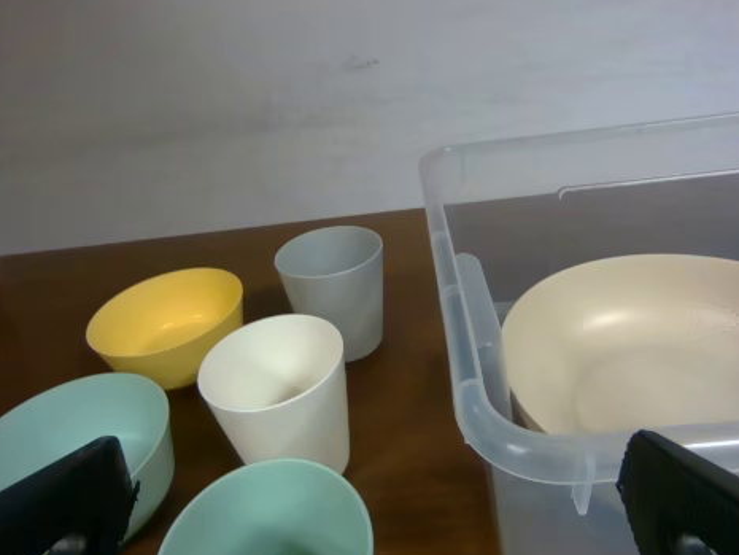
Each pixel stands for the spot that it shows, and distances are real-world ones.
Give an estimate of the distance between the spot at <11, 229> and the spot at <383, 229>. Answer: approx 47.4 centimeters
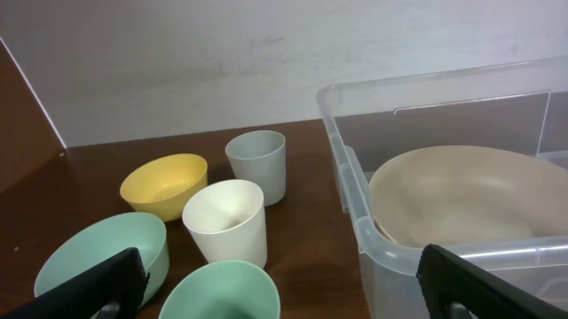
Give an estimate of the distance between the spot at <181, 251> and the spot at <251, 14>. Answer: approx 42.3 centimeters
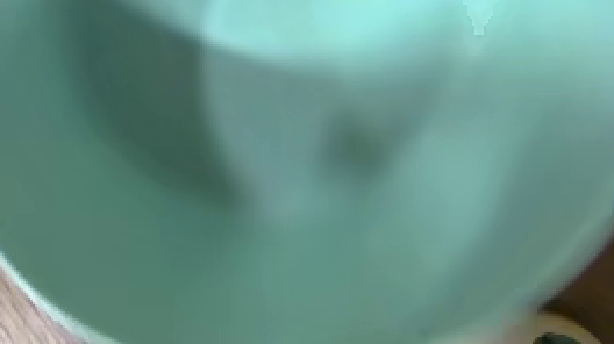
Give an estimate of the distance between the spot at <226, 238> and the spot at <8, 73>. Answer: approx 6.7 centimeters
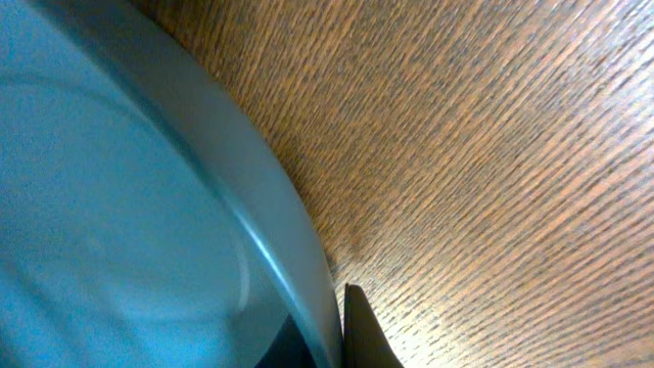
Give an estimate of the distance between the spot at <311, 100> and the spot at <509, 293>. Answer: approx 7.7 centimeters
